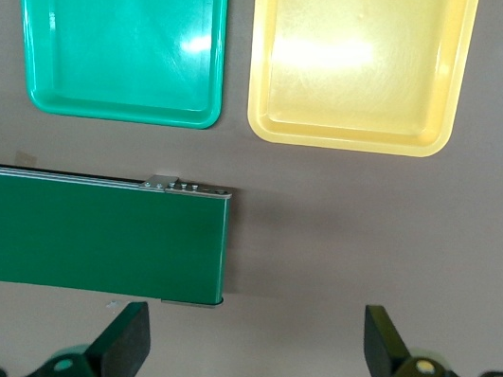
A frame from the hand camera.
<question>Moving forward 140mm along where it's aimed, does the hand stay short of the yellow tray seen at (363, 32)?
A. No
B. Yes</question>
<answer>B</answer>
<question>Can you tell me the distance from the gripper's fingers to the green tray seen at (125, 27)?
A. 1119mm
B. 449mm
C. 709mm
D. 1766mm</question>
<answer>B</answer>
<question>Give the vertical distance between the gripper's pointing direction and the yellow tray seen at (363, 32) in the hand-mounted camera view.
A. down 213mm
B. up 213mm</question>
<answer>B</answer>
<question>How far across, left or right, is the yellow tray seen at (363, 32) from the jaws?
A. right 115mm
B. left 115mm</question>
<answer>A</answer>
